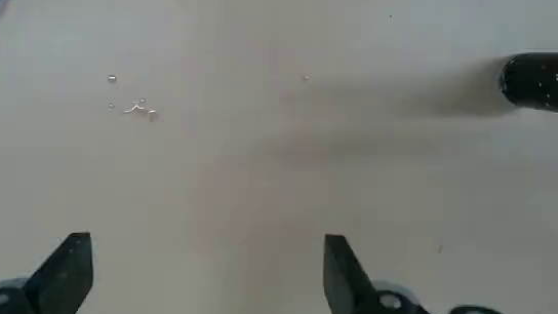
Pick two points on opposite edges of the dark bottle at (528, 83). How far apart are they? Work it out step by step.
Physical span: about 8.1 cm
Opposite edges: (528, 53), (528, 107)
Apparent span = 107 - 53 = 54 px
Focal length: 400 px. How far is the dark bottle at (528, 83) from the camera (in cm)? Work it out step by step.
Distance = focal length * physical span / apparent span = 400 * 8.1 / 54 = 60.0 cm
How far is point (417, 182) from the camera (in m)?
0.646
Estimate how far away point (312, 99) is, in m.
0.625
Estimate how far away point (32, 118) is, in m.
0.618
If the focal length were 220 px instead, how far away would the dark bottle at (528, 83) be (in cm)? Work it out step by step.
Distance = focal length * physical span / apparent span = 220 * 8.1 / 54 = 33.0 cm
